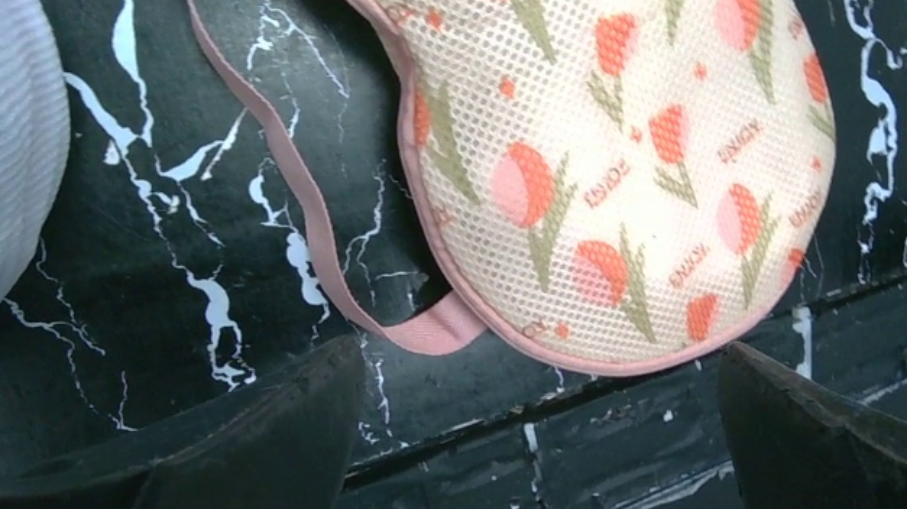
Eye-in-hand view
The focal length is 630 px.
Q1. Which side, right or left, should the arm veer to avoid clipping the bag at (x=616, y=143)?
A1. left

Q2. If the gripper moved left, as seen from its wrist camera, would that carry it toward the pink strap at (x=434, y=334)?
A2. yes

